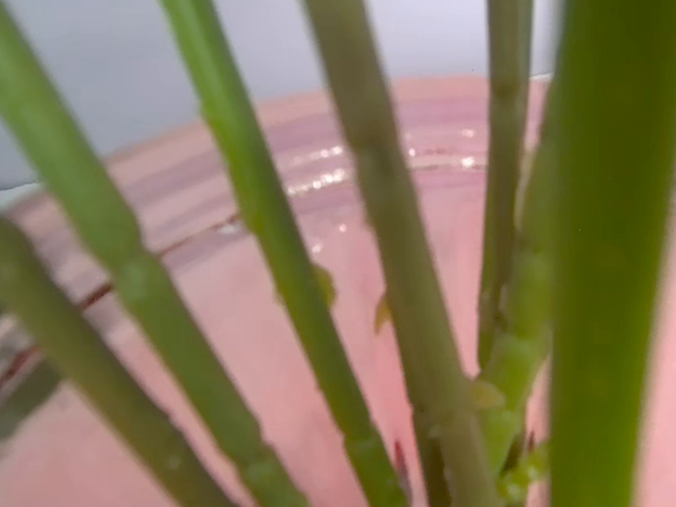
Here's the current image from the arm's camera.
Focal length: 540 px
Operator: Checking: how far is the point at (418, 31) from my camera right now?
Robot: Approximately 20.3 inches
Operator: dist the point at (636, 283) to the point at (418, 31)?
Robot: Approximately 20.6 inches
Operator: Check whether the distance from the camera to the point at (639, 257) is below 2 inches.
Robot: Yes
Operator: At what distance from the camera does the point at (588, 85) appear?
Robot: Approximately 1.3 inches
